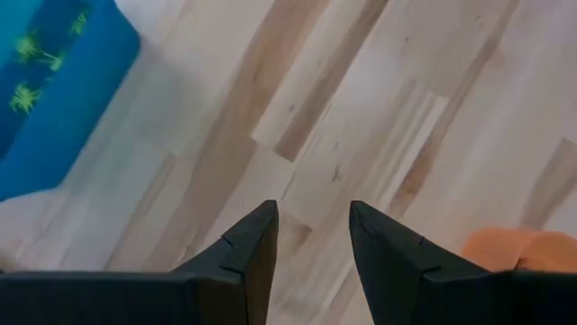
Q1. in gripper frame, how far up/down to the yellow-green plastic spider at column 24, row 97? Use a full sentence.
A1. The up/down offset of the yellow-green plastic spider at column 24, row 97 from the tool axis, in the end effector's frame, is 23 millimeters up.

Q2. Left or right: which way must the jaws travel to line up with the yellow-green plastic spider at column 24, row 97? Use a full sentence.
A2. Relative to the gripper, the yellow-green plastic spider at column 24, row 97 is on the left.

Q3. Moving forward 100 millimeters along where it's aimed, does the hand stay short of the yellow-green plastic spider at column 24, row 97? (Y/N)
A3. Y

